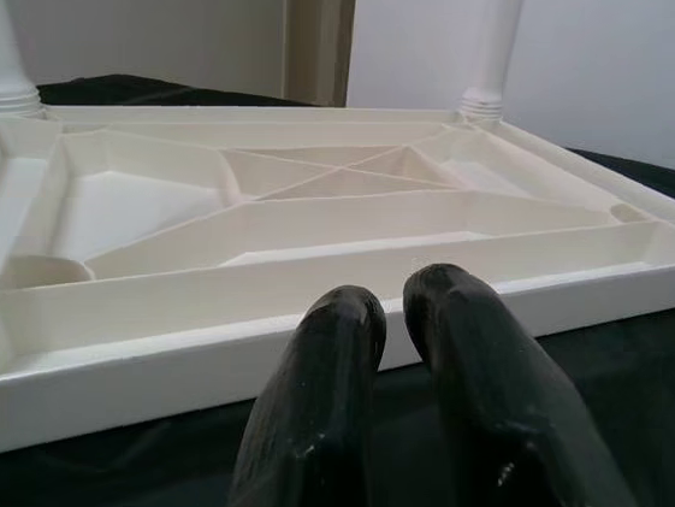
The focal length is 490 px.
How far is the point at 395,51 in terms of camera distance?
555mm

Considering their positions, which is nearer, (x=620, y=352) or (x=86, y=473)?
(x=86, y=473)

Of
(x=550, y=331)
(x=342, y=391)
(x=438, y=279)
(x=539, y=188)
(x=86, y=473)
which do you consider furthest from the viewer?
(x=539, y=188)

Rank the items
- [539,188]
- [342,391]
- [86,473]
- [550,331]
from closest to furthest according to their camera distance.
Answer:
[342,391] → [86,473] → [550,331] → [539,188]

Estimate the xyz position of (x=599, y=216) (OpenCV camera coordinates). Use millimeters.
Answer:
(162, -23, 295)

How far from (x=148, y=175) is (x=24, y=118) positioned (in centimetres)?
8.8

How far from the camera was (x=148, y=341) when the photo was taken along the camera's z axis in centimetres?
16.8

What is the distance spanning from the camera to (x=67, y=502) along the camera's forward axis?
128 mm

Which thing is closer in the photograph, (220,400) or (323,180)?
(220,400)

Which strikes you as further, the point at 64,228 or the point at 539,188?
the point at 539,188

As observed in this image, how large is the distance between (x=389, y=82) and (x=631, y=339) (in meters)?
0.43

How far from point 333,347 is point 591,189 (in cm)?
30.9

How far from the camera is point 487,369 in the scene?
0.06m

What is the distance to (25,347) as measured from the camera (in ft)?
0.52

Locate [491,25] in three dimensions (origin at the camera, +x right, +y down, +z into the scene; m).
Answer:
(0.153, -0.225, 0.474)

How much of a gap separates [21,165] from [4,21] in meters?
0.10

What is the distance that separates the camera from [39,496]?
129 mm

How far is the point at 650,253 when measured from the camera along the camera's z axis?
0.865 ft

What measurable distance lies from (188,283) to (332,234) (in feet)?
0.30

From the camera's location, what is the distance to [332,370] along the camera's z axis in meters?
0.07

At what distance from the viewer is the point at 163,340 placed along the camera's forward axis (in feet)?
0.56

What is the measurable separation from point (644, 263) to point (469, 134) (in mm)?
216

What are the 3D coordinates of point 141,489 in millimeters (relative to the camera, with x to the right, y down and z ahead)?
(-53, 64, 134)
